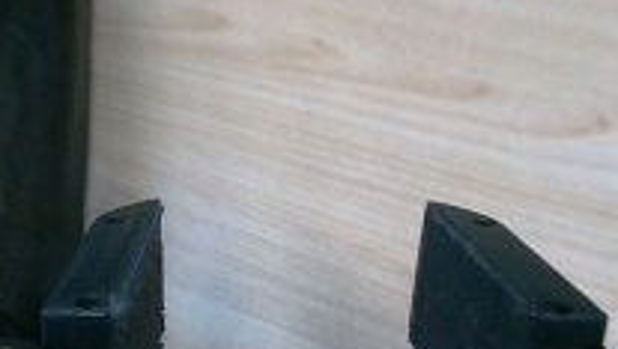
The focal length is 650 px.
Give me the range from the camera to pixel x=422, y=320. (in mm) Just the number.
107
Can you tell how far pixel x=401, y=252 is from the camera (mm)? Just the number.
162
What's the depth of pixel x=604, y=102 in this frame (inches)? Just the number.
7.8
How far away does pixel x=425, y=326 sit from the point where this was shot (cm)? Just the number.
10.5
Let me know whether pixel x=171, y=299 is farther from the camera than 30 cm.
no
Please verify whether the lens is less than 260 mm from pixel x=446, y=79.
yes
